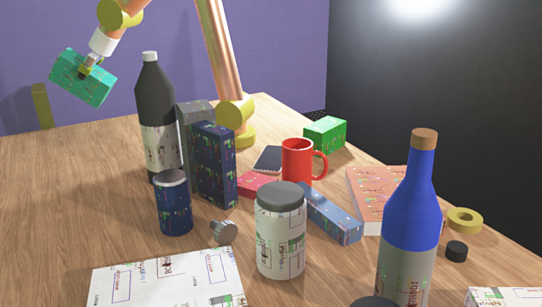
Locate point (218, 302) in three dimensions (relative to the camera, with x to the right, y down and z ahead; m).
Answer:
(-0.079, 0.223, 0.630)

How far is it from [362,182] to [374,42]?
0.72m

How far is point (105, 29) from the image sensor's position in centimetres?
120.9

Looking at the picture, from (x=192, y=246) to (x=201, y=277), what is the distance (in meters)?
0.13

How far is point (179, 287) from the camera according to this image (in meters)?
0.66

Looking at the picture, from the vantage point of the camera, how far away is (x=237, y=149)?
3.890ft

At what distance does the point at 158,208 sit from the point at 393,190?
0.49 m

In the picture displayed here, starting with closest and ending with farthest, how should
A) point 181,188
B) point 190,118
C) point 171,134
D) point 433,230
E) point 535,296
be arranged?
point 433,230 < point 535,296 < point 181,188 < point 190,118 < point 171,134

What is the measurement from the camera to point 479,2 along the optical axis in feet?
3.57

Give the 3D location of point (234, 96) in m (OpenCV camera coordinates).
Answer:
(-0.101, -0.155, 1.151)

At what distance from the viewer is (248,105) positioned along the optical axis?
118.7 cm

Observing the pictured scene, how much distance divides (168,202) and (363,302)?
0.41 m

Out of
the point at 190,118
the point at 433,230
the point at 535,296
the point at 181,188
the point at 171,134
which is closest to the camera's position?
the point at 433,230

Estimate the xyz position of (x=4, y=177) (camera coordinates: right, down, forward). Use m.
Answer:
(-0.673, 0.061, 1.063)

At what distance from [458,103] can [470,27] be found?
0.21 m

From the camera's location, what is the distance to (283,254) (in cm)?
68.2

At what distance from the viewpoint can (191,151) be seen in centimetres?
93.1

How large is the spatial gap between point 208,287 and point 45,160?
0.74 meters

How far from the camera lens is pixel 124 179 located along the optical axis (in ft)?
3.42

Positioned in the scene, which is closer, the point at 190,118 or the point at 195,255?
the point at 195,255

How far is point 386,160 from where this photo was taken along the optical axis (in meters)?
1.55

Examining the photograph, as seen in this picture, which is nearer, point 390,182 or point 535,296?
point 535,296

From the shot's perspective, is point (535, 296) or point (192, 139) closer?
point (535, 296)
